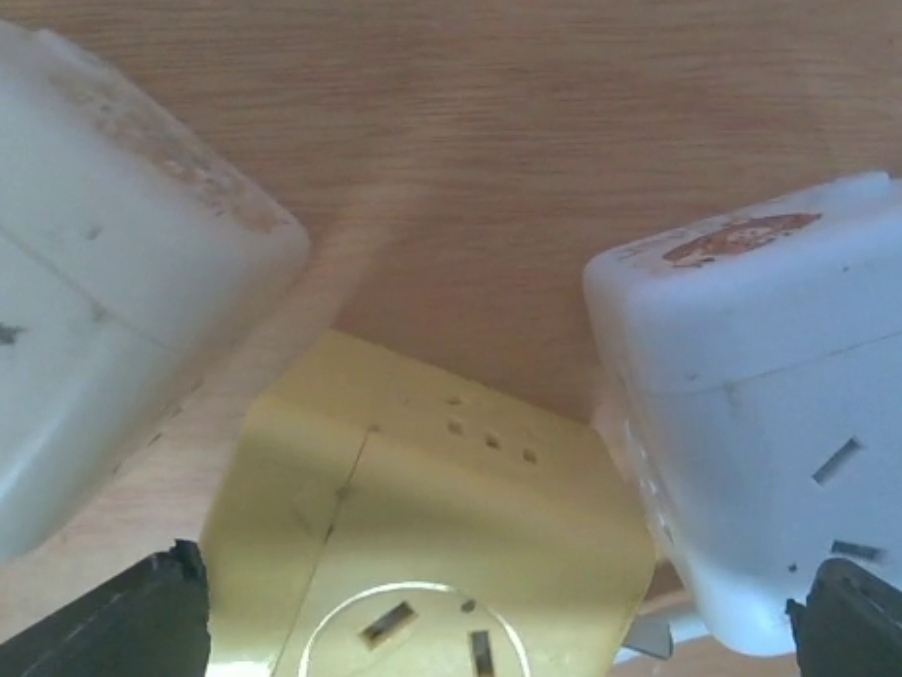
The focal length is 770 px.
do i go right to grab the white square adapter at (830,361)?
yes
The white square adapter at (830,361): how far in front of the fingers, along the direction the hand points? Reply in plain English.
In the pointing direction, the distance still to close between the jaws and the white square adapter at (830,361) is 1.8 centimetres.
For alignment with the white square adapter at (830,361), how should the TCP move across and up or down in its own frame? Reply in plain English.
In the gripper's own frame, pointing the fingers straight at the white square adapter at (830,361) calls for a shift of 4.3 centimetres to the right and 2.4 centimetres up.
